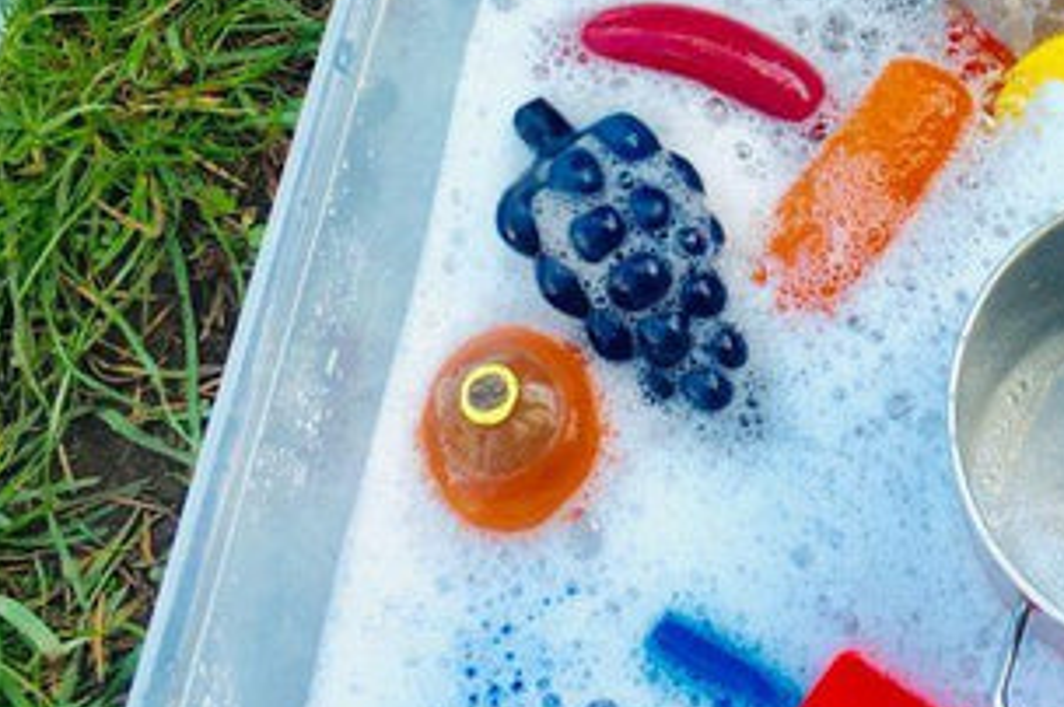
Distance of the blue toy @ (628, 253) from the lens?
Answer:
roughly 0.83 m
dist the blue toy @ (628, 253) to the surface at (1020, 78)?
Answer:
roughly 0.11 m
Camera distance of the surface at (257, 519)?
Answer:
roughly 0.81 m
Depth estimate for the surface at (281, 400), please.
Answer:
roughly 0.82 m
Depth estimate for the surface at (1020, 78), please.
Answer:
roughly 0.87 m
